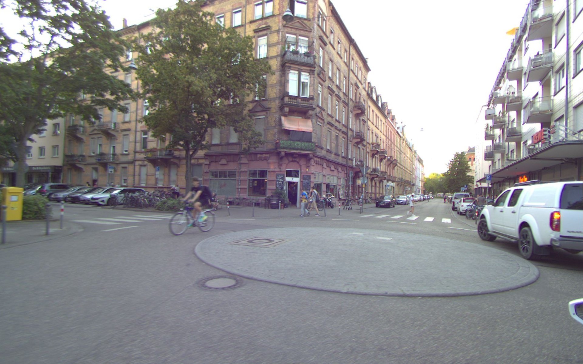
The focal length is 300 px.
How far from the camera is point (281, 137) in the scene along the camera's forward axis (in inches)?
937

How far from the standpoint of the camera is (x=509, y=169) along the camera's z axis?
84.3 feet

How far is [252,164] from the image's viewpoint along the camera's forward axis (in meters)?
25.5

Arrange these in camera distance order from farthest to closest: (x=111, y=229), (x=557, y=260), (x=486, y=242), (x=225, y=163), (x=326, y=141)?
(x=326, y=141) > (x=225, y=163) > (x=111, y=229) > (x=486, y=242) > (x=557, y=260)

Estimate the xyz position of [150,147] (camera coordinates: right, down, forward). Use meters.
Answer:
(-14.45, -3.58, 30.10)

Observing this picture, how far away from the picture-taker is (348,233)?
894cm

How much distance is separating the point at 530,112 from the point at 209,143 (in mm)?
24334

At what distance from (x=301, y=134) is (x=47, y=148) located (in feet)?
127

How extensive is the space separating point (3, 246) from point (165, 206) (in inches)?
542

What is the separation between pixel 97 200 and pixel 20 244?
1850cm

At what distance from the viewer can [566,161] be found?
16.3 meters

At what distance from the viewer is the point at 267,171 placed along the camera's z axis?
24656 millimetres

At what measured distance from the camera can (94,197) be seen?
23534 mm

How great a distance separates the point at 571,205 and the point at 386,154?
2209 inches

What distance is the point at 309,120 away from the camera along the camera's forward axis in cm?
2481

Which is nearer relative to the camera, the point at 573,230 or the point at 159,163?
the point at 573,230

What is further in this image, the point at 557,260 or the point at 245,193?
the point at 245,193

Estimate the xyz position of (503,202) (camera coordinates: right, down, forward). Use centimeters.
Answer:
(584, 49, 831)

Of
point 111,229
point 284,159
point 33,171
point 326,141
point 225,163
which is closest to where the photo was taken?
point 111,229

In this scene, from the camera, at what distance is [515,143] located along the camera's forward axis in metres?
27.2

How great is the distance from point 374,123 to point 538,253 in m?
45.2

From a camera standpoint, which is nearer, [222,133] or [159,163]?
[222,133]

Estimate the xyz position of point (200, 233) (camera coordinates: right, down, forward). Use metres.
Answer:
(-2.84, 1.44, 9.14)
